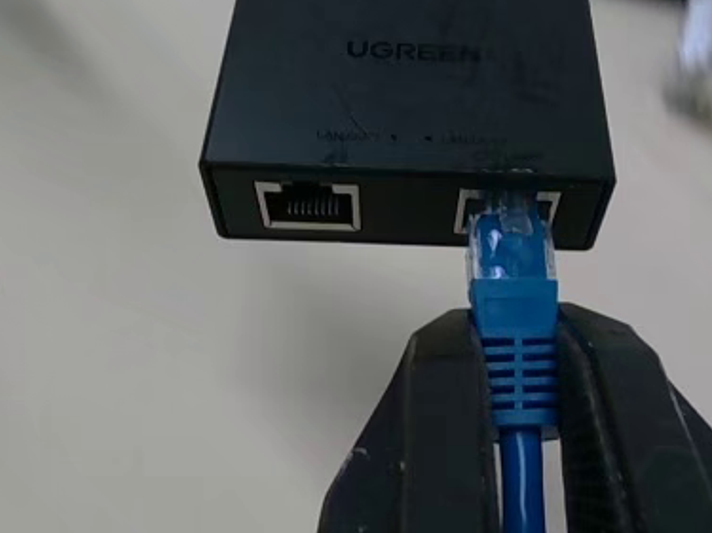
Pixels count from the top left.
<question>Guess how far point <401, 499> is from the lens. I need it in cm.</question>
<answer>6.1</answer>
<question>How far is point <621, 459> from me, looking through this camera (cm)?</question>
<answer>6.3</answer>
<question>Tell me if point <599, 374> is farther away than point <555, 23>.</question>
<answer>no</answer>
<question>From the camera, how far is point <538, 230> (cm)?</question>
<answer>9.8</answer>
